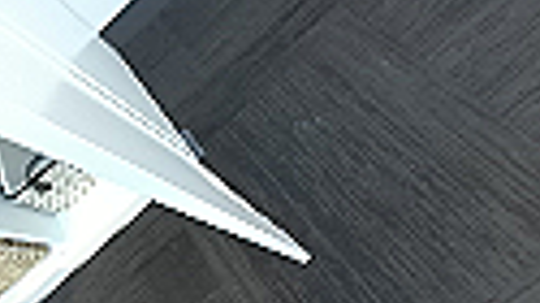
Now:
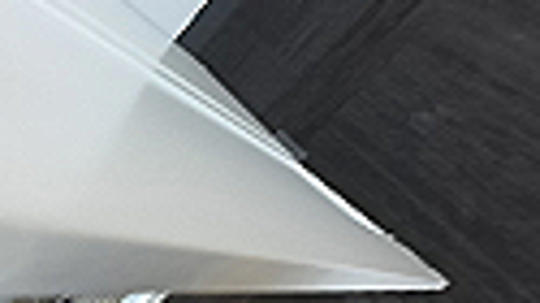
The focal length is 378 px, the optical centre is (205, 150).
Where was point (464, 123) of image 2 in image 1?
[334, 133]
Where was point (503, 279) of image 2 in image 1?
[346, 269]
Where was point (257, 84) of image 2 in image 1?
[170, 83]
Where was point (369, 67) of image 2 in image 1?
[266, 77]
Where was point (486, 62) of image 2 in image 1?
[357, 83]
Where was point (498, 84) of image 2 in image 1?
[364, 102]
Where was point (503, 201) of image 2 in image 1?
[355, 202]
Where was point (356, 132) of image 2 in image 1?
[248, 134]
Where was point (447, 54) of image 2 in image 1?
[329, 72]
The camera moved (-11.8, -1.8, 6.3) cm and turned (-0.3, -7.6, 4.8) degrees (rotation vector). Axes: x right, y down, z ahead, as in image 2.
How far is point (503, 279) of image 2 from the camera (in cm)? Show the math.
Match in image 1: (346, 269)
Lens distortion: small
Corrected for the turn = (346, 269) rotated by (0.3, 7.6, -4.8) degrees = (416, 259)
Parallax in x = 416 − 503 = -87 px
Pixels from centre = 416 − 205 = 211 px
Depth = (focal length × move right − pixels from centre × move ahead) ÷ parallax = (378 × (-11.8) − 211 × 6.3) ÷ (-87) = (-4460.4 − 1329.3) ÷ (-87) = -5789.7 ÷ (-87) = 66.5 cm
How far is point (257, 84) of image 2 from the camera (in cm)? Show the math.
Match in image 1: (170, 83)
Lens distortion: small
Corrected for the turn = (170, 83) rotated by (0.3, 7.6, -4.8) degrees = (215, 82)
Parallax in x = 215 − 257 = -42 px
Pixels from centre = 215 − 205 = 10 px
Depth = (focal length × move right − pixels from centre × move ahead) ÷ parallax = (378 × (-11.8) − 10 × 6.3) ÷ (-42) = (-4460.4 − 63) ÷ (-42) = -4523.4 ÷ (-42) = 107.7 cm
